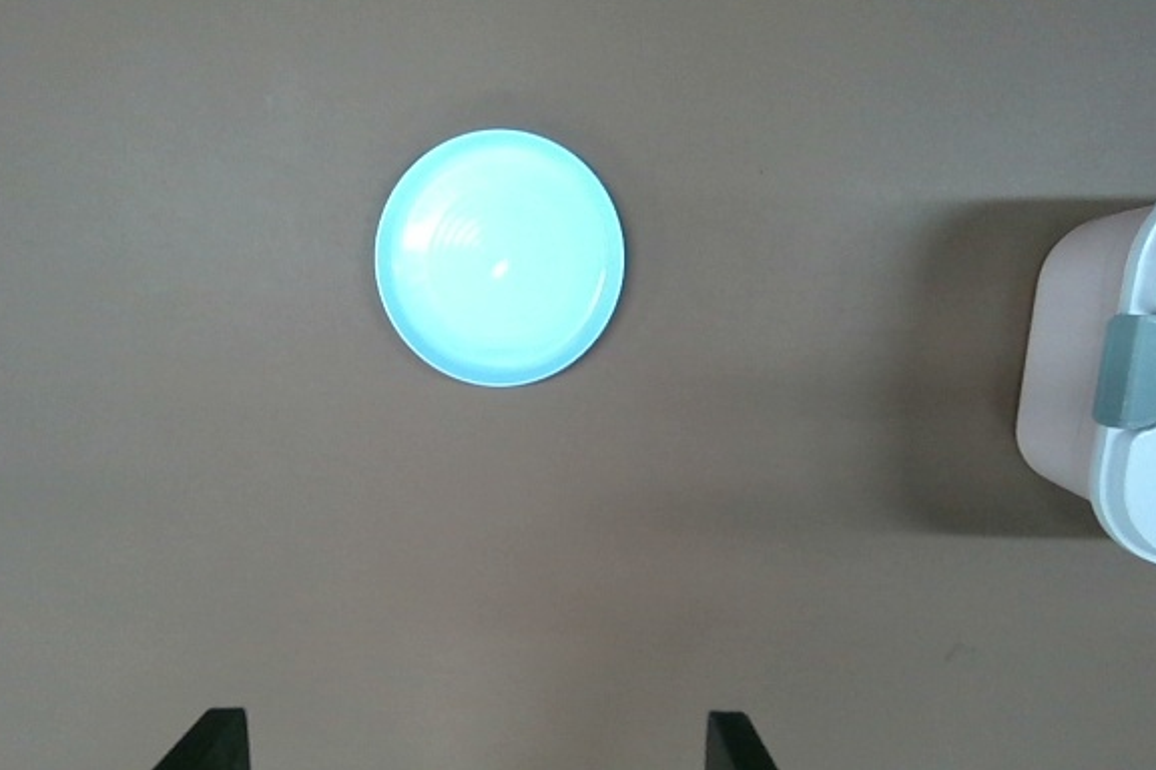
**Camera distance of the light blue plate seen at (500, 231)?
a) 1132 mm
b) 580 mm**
b) 580 mm

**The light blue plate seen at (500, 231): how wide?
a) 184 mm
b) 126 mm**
a) 184 mm

